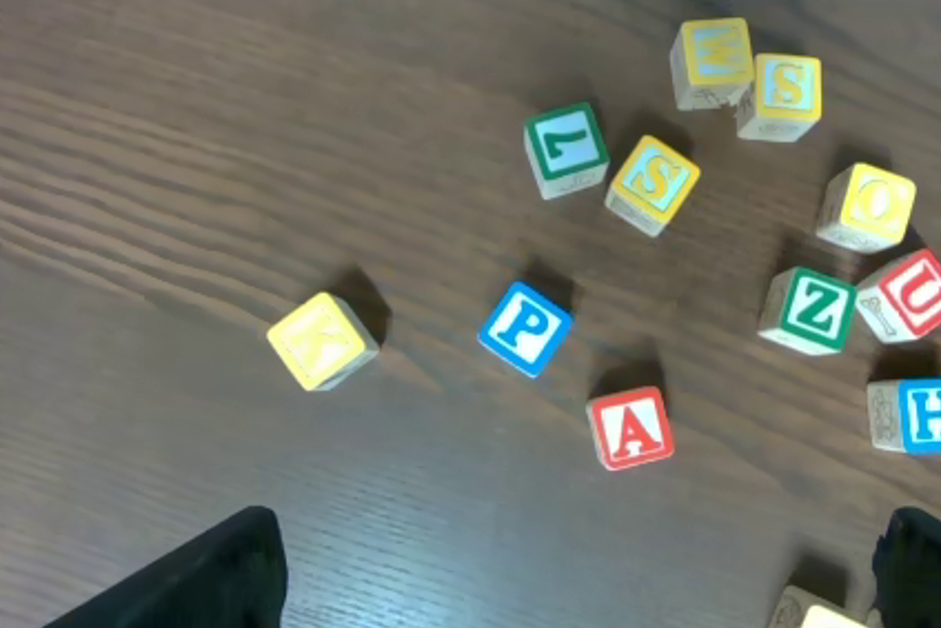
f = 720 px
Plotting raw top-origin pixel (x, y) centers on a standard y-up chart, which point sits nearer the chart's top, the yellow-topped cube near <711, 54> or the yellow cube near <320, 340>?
The yellow cube.
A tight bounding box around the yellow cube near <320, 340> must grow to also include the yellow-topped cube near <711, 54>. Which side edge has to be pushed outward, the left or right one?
Right.
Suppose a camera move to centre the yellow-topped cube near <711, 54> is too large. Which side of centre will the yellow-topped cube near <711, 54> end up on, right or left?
Left.
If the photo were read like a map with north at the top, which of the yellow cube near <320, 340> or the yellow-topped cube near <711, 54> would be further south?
The yellow cube.
